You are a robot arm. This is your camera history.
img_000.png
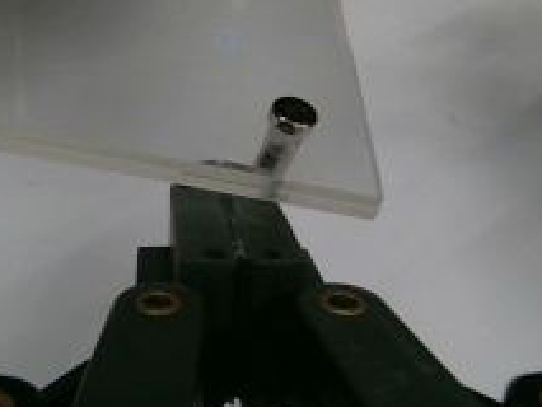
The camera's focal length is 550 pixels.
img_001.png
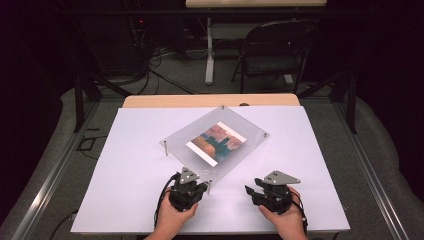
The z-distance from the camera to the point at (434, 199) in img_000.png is 19.6 centimetres.
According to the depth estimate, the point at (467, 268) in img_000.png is 18.6 centimetres from the camera.
